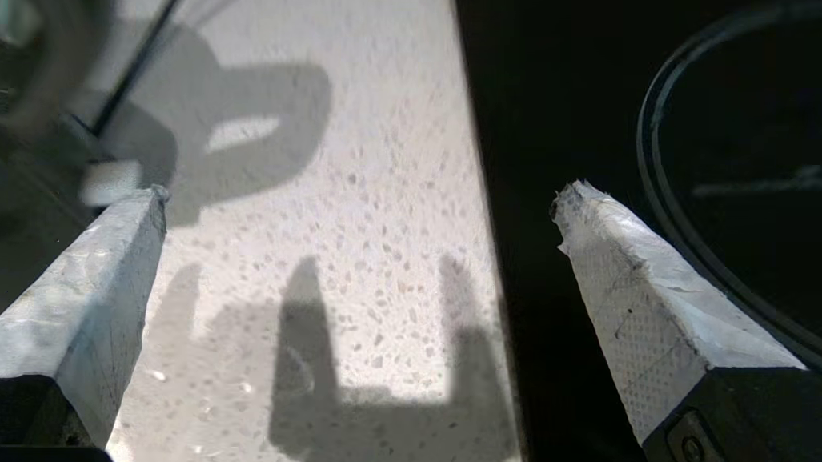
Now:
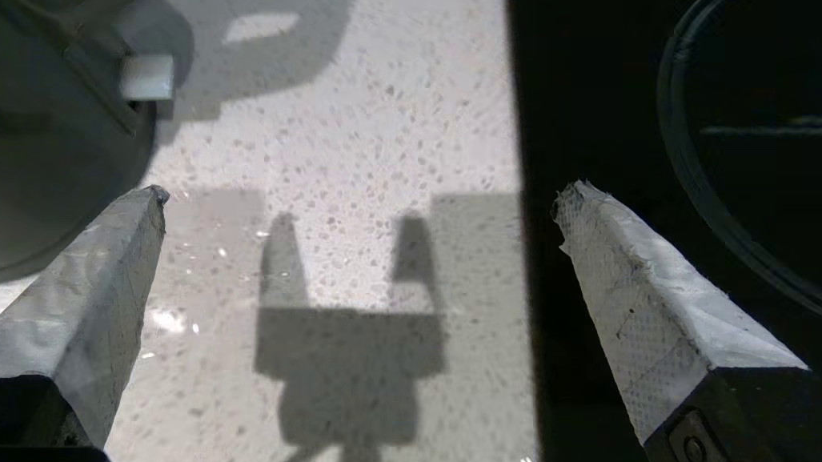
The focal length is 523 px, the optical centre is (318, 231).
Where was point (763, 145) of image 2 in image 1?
[767, 202]
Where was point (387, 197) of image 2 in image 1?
[350, 289]
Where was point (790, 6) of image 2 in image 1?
[767, 61]
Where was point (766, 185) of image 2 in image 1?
[780, 245]
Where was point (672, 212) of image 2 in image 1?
hidden
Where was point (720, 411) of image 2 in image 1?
on the gripper
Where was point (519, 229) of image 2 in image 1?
[497, 314]
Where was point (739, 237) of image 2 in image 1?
[759, 307]
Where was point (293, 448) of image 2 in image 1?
out of view
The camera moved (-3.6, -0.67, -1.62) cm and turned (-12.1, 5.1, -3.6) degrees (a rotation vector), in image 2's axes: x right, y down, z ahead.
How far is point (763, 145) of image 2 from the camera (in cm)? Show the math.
Same point in image 1: (767, 202)
Lens distortion: small
Without the rotation = (767, 202) rotated by (12.1, -5.1, 3.6) degrees = (707, 120)
Disparity in x = 707 − 763 = -56 px
Pixels from centre = 707 − 318 = 389 px
Depth = (focal length × move right − pixels from centre × move ahead) ÷ disparity = (523 × (-3.6) − 389 × (-1.62)) ÷ (-56) = (-1882.8 − (-630.18)) ÷ (-56) = -1252.62 ÷ (-56) = 22.4 cm
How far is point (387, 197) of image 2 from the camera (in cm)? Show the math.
Same point in image 1: (350, 289)
Lens distortion: small
Without the rotation = (350, 289) rotated by (12.1, -5.1, 3.6) degrees = (303, 179)
Disparity in x = 303 − 387 = -84 px
Pixels from centre = 303 − 318 = -15 px
Depth = (focal length × move right − pixels from centre × move ahead) ÷ disparity = (523 × (-3.6) − (-15) × (-1.62)) ÷ (-84) = (-1882.8 − 24.3) ÷ (-84) = -1907.1 ÷ (-84) = 22.7 cm
